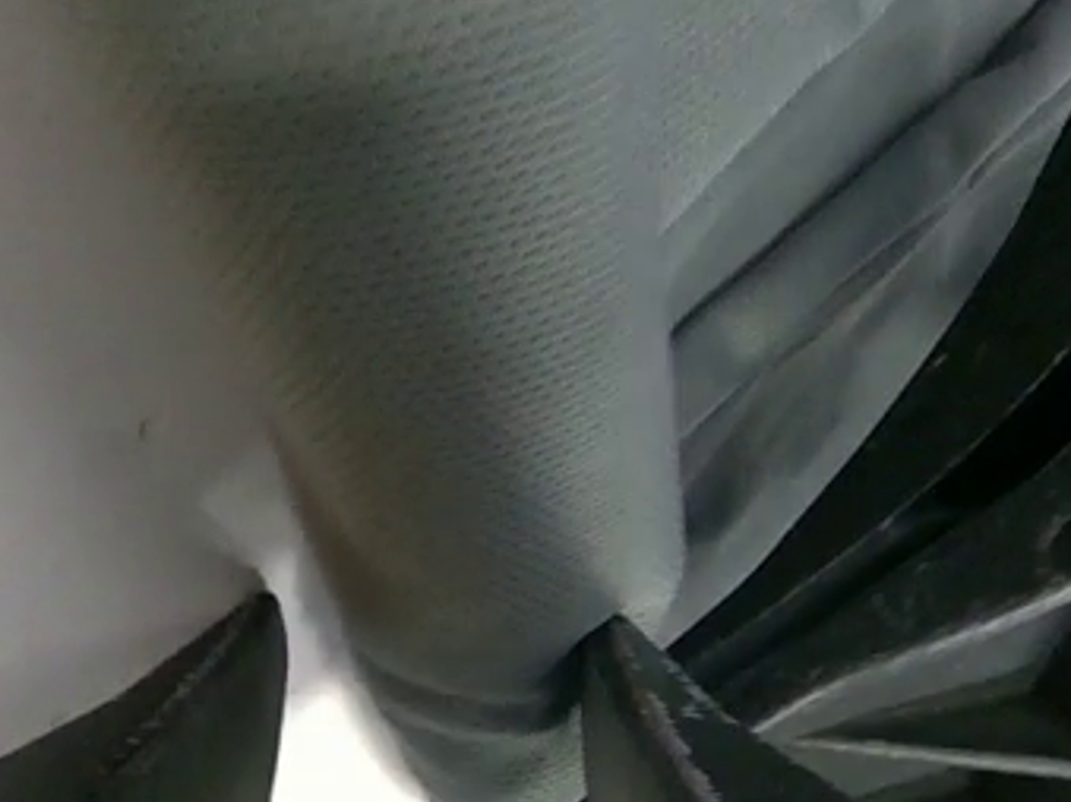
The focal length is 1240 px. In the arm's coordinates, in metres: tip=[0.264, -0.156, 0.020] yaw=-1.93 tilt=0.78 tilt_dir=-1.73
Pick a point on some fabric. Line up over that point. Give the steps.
Fabric: at (601, 83)
Spot straight below the gripper: (426, 634)
Error right in the picture ≈ 0.007 m
Error up in the picture ≈ 0.073 m
Picture right, in the arm's axes = (cos(yaw), sin(yaw)) = (cos(-1.93), sin(-1.93)) = (-0.352, -0.936)
Picture up, in the arm's axes = (-sin(yaw), cos(yaw)) = (0.936, -0.352)
Move = error right × picture right + error up × picture up = 0.007 × (-0.352, -0.936) + 0.073 × (0.936, -0.352) = (0.066, -0.032) m
New position = tip + move = (0.264, -0.156) + (0.066, -0.032) = (0.330, -0.188) m
Length of the move = √(0.066² + (-0.032)²) = 0.073 m
Already lined up (within 0.02 m)? 0.073 ≥ 0.02, so no
